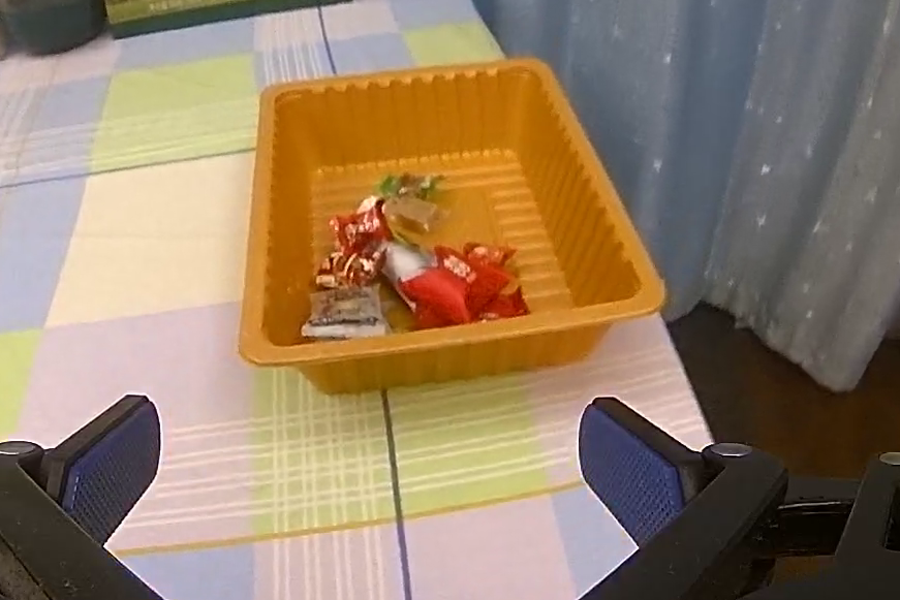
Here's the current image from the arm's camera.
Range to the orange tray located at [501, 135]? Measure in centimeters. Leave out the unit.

58.9

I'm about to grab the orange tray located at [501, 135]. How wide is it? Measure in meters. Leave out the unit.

0.215

